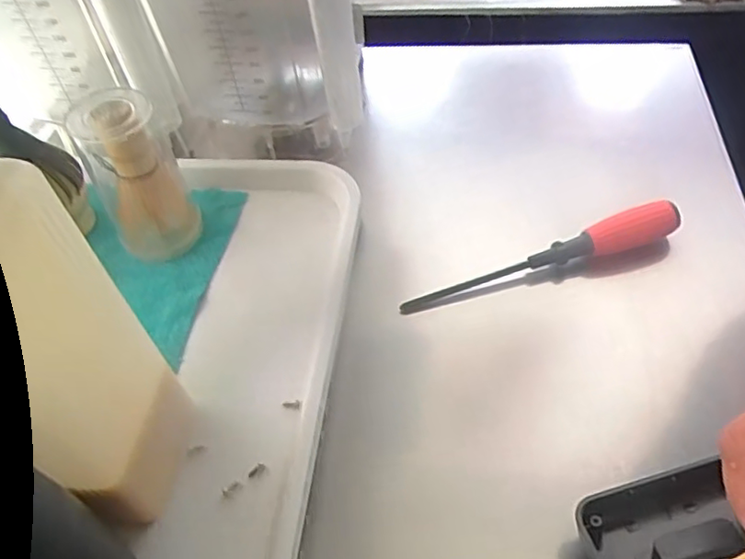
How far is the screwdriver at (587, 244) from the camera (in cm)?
41.2
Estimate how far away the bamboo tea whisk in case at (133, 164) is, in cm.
41.4
